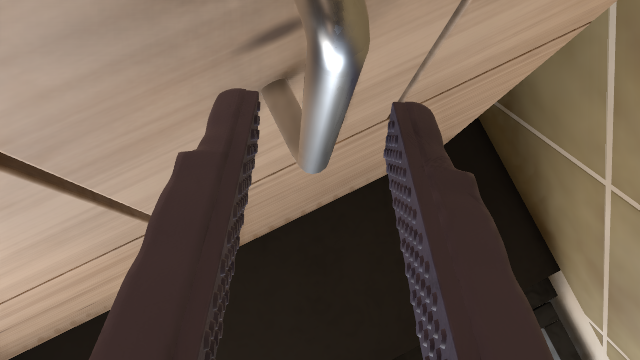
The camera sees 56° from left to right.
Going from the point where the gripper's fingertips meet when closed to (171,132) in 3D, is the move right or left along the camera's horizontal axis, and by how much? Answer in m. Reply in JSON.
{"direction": "left", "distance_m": 0.060}

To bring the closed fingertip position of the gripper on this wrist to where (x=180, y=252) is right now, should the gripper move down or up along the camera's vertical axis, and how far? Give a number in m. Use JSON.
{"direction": "down", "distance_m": 0.028}

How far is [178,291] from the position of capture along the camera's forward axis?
0.297ft

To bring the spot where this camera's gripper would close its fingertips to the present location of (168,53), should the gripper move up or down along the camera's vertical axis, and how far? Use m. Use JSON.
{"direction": "up", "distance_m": 0.020}

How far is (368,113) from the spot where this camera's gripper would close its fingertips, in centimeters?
23.6

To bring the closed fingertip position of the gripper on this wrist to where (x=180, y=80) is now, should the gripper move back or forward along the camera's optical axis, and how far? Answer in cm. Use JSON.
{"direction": "forward", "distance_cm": 2.7}

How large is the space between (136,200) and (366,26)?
242 mm

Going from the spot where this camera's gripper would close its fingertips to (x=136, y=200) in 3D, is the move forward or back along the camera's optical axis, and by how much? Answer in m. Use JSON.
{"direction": "forward", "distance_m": 0.154}

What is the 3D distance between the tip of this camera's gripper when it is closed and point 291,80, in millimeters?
88

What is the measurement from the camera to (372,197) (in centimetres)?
100.6

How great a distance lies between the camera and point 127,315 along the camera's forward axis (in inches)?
3.38

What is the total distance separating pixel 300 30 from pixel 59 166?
0.327 ft

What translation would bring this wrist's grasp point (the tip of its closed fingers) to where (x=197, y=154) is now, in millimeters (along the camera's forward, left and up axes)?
(-40, 27, -10)

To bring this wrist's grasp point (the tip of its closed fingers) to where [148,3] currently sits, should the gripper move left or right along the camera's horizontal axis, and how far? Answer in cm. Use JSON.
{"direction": "left", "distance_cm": 4.1}

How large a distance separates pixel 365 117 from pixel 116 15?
0.917 ft

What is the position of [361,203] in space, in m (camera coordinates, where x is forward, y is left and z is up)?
(1.004, -0.069, -0.039)

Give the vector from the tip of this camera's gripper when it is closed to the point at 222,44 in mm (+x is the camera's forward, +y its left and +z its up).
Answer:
(16, 31, 26)

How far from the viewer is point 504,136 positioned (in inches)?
38.34

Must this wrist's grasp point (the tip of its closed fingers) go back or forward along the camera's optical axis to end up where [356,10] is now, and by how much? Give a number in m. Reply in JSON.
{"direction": "back", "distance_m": 0.064}

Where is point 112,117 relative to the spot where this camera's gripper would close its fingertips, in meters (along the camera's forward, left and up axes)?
(0.029, 0.069, 0.005)
